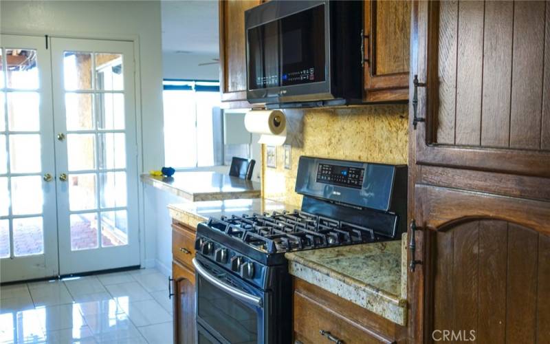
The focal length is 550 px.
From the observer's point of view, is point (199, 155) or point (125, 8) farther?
point (199, 155)

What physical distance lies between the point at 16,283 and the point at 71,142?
4.19ft

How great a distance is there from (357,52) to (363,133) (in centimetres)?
48

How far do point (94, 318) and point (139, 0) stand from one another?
283cm

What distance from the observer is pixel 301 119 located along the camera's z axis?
2799mm

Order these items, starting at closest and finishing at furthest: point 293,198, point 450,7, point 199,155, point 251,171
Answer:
1. point 450,7
2. point 293,198
3. point 251,171
4. point 199,155

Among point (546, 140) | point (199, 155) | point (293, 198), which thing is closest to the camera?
point (546, 140)

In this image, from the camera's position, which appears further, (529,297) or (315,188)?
(315,188)

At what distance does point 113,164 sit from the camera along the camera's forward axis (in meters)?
5.02

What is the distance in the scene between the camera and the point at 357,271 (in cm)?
160

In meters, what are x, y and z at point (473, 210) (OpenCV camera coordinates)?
(0.39, 0.08, 1.09)

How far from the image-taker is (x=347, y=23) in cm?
191

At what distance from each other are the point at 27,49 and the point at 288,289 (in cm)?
380

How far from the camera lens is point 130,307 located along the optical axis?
4031mm

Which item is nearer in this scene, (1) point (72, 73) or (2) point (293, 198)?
(2) point (293, 198)

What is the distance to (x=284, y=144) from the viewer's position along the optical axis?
2.96 m

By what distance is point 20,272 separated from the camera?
470 centimetres

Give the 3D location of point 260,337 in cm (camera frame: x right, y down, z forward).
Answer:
(-5, 56, 188)

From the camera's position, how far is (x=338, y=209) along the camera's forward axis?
2316 millimetres

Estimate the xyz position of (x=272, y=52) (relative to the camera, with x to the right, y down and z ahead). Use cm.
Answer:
(-1, -50, 234)

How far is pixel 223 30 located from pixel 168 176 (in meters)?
2.05

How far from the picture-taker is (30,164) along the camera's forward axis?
15.5 ft

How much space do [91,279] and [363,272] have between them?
378 cm
